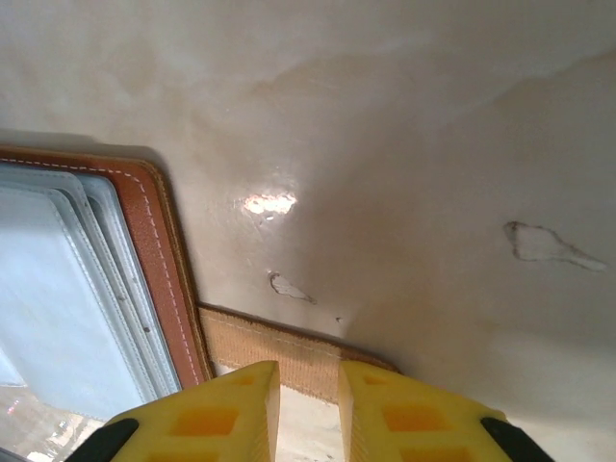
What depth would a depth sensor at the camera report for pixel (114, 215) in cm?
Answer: 8.7 cm
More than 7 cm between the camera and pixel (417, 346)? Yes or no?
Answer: yes
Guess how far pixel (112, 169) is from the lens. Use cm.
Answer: 8.3 cm
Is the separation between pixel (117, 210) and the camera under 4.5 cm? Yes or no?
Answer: no
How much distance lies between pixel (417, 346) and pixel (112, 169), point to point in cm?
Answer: 7.8 cm
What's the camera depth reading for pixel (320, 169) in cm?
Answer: 7.1 cm
